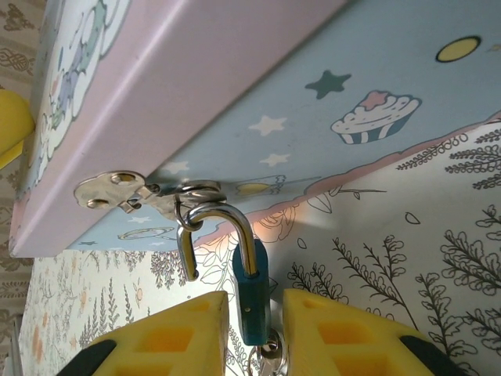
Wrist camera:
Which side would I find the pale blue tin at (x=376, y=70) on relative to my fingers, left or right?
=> Should be right.
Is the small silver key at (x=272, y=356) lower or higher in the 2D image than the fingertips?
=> The small silver key at (x=272, y=356) is lower in the 2D image.
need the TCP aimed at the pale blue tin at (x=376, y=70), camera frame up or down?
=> In the picture, up.
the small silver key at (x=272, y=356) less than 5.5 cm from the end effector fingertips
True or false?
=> true
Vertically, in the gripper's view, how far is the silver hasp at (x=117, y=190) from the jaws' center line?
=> I'd say 4.1 cm up.
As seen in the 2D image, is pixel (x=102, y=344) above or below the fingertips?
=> In the 2D image, pixel (x=102, y=344) is below the fingertips.
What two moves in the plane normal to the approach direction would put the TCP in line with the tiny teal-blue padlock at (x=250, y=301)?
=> Move 0.2 cm left and 0.1 cm up to align with the tiny teal-blue padlock at (x=250, y=301).
